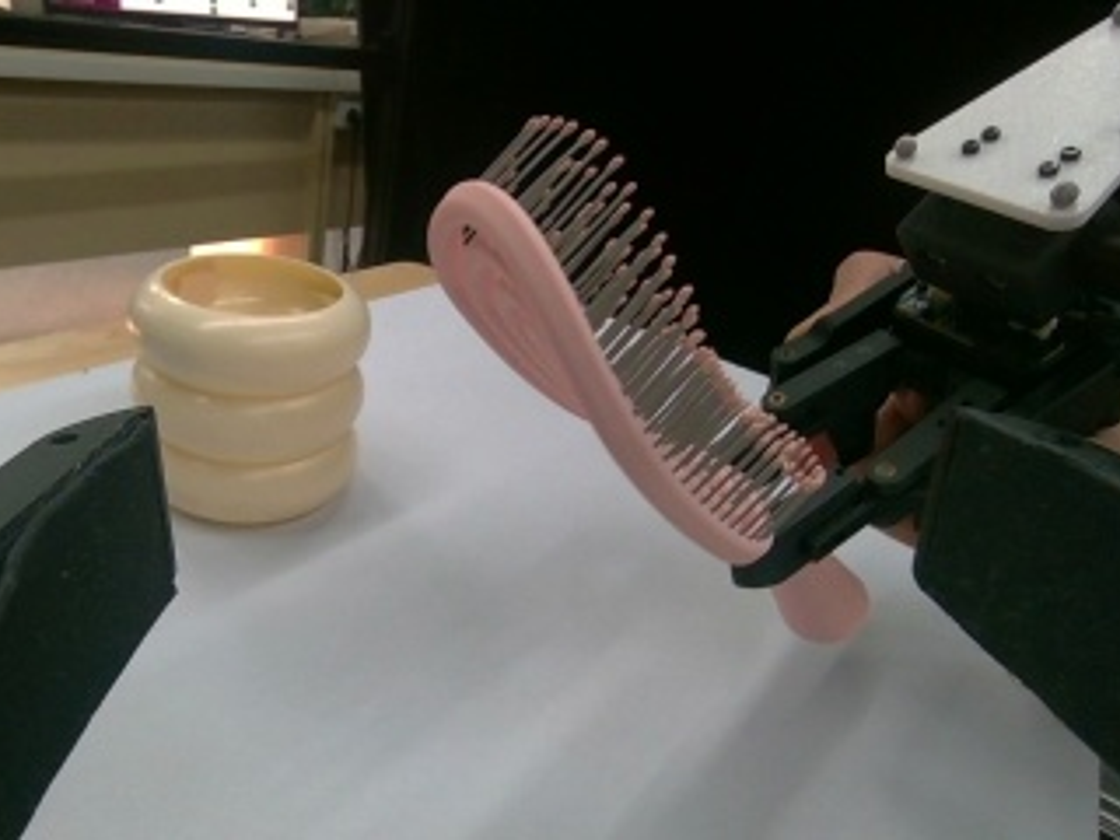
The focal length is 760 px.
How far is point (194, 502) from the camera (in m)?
0.33
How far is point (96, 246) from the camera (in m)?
1.59
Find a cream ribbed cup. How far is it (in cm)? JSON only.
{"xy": [246, 320], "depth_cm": 29.9}
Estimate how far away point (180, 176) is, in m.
1.66
